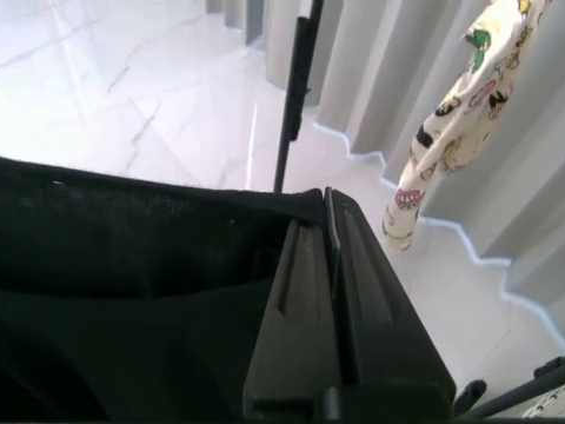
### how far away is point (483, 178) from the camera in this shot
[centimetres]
Approx. 110.8 cm

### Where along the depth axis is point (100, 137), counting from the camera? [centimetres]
Approx. 145.0 cm

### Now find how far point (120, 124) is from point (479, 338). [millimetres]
Approx. 1483 mm

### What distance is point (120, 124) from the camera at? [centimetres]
Approx. 151.1 cm

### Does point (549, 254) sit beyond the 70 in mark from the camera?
No

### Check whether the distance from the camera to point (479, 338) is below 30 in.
No

